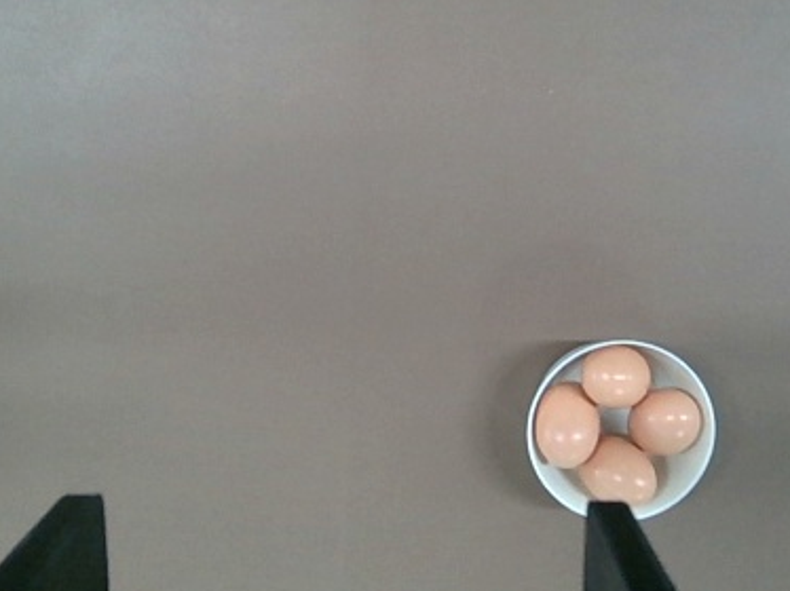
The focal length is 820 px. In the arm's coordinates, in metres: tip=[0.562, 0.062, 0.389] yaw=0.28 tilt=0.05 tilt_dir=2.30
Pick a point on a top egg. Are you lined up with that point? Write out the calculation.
Top egg: pixel (615, 374)
Where the gripper would land: (399, 269)
Offset right in the picture ≈ 0.135 m
Offset up in the picture ≈ -0.062 m
Picture right, in the arm's axes = (cos(yaw), sin(yaw)) = (cos(0.28), sin(0.28)) = (0.961, 0.276)
Picture up, in the arm's axes = (-sin(yaw), cos(yaw)) = (-0.276, 0.961)
Move = offset right × picture right + offset up × picture up = 0.135 × (0.961, 0.276) + (-0.062) × (-0.276, 0.961) = (0.147, -0.022) m
Target = tip + move = (0.562, 0.062) + (0.147, -0.022) = (0.709, 0.040) m
Length of the move = √(0.147² + (-0.022)²) = 0.149 m
Lined up (within 0.02 m)? 0.149 ≥ 0.02, so no
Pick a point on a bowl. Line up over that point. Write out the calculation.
Bowl: pixel (681, 471)
Where the gripper would land: (399, 269)
Offset right in the picture ≈ 0.180 m
Offset up in the picture ≈ -0.128 m
Picture right, in the arm's axes = (cos(yaw), sin(yaw)) = (cos(0.28), sin(0.28)) = (0.961, 0.276)
Picture up, in the arm's axes = (-sin(yaw), cos(yaw)) = (-0.276, 0.961)
Move = offset right × picture right + offset up × picture up = 0.180 × (0.961, 0.276) + (-0.128) × (-0.276, 0.961) = (0.208, -0.073) m
Target = tip + move = (0.562, 0.062) + (0.208, -0.073) = (0.770, -0.011) m
Length of the move = √(0.208² + (-0.073)²) = 0.220 m
Lined up before the move (within 0.02 m)? 0.220 ≥ 0.02, so no
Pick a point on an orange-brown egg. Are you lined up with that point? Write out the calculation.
Orange-brown egg: pixel (619, 471)
Where the gripper would land: (399, 269)
Offset right in the picture ≈ 0.136 m
Offset up in the picture ≈ -0.120 m
Picture right, in the arm's axes = (cos(yaw), sin(yaw)) = (cos(0.28), sin(0.28)) = (0.961, 0.276)
Picture up, in the arm's axes = (-sin(yaw), cos(yaw)) = (-0.276, 0.961)
Move = offset right × picture right + offset up × picture up = 0.136 × (0.961, 0.276) + (-0.120) × (-0.276, 0.961) = (0.164, -0.078) m
Target = tip + move = (0.562, 0.062) + (0.164, -0.078) = (0.726, -0.016) m
Length of the move = √(0.164² + (-0.078)²) = 0.182 m
Lined up (within 0.02 m)? 0.182 ≥ 0.02, so no
